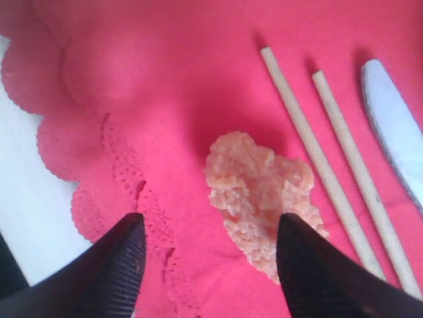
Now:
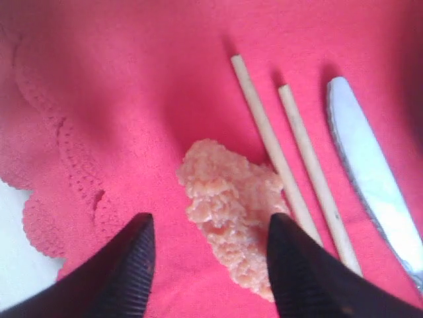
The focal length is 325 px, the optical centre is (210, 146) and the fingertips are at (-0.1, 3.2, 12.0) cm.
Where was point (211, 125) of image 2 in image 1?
[239, 117]
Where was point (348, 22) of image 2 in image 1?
[380, 6]
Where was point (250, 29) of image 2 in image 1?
[279, 20]
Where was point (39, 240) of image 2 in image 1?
[86, 228]
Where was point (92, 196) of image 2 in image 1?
[135, 186]
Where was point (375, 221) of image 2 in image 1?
[417, 203]
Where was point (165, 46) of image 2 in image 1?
[196, 43]
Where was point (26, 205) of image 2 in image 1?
[74, 196]
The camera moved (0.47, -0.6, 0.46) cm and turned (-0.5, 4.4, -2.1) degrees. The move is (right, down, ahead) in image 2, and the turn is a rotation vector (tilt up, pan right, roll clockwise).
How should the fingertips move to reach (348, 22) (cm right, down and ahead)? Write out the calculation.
In image 1: (380, 6)
Lens distortion: small
Corrected for the turn = (380, 6) rotated by (0.5, -4.4, 2.1) degrees = (355, 13)
Shift in y = 13 − 22 = -9 px, too small to triangulate
Estimated depth ≈ 13.4 cm
Right of the camera = (x − centre x) × depth ÷ focal length = (348 − 210) × 13.4 ÷ 325 = 5.7 cm
Down from the camera = (y − centre y) × depth ÷ focal length = (22 − 146) × 13.4 ÷ 325 = -5.1 cm
From the fingertips = (right, down, depth) − fingertips = (5.7, -5.1, 13.4) − (-0.1, 3.2, 12.0) = (5.8, -8.3, 1.4) cm
Would the fingertips close on that exact spot? no
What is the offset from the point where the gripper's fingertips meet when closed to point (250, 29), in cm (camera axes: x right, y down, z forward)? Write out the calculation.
In image 1: (279, 20)
Lens distortion: small
Corrected for the turn = (279, 20) rotated by (0.5, -4.4, 2.1) degrees = (258, 21)
Shift in x = 258 − 250 = 8 px, too small to triangulate
Estimated depth ≈ 13.4 cm
Right of the camera = (x − centre x) × depth ÷ focal length = (250 − 210) × 13.4 ÷ 325 = 1.6 cm
Down from the camera = (y − centre y) × depth ÷ focal length = (29 − 146) × 13.4 ÷ 325 = -4.8 cm
From the fingertips = (right, down, depth) − fingertips = (1.6, -4.8, 13.4) − (-0.1, 3.2, 12.0) = (1.7, -8.0, 1.4) cm
Would the fingertips close on that exact spot? no
